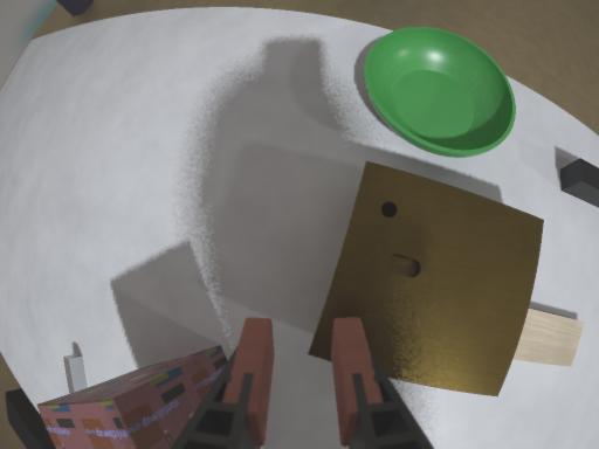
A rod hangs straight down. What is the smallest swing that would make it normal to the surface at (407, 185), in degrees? 0 deg
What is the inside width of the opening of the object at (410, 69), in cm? 10 cm
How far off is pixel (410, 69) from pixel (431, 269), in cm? 14 cm
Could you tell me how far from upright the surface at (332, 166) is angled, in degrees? 90 deg
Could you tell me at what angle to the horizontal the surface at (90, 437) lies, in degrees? 0 deg
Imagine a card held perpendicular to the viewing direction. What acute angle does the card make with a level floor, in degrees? 13 deg
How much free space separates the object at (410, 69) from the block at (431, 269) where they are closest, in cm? 2 cm
